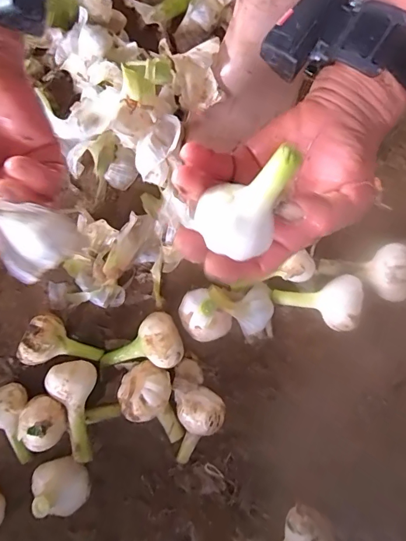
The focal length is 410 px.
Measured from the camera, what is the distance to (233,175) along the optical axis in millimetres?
266

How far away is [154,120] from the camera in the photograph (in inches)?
14.17

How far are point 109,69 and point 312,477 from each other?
39.8cm

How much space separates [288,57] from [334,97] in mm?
42

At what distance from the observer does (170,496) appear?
0.360 m

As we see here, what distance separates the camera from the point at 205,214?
228mm

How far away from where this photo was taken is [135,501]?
36.1cm

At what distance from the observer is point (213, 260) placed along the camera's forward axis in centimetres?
24.3

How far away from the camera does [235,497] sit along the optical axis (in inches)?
14.07

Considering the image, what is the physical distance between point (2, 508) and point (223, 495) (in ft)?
0.613

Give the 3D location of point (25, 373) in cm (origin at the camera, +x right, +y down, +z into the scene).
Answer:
(-16.3, 9.6, 37.9)

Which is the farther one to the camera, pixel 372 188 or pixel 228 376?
pixel 228 376

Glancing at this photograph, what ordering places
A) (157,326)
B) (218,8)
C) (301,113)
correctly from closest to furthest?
(301,113) → (157,326) → (218,8)

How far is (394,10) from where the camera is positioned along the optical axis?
0.226m

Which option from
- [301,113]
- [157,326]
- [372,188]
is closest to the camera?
[372,188]

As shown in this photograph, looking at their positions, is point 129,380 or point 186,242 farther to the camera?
point 129,380

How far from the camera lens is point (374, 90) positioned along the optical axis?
242 millimetres

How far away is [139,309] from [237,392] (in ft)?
0.388

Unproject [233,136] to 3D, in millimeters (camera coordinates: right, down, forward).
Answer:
(28, -121, 372)

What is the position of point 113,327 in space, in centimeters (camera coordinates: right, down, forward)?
(-8.4, 5.4, 38.8)

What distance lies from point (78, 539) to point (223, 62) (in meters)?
0.436

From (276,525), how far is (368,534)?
80 millimetres

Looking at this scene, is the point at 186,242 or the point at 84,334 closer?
the point at 186,242
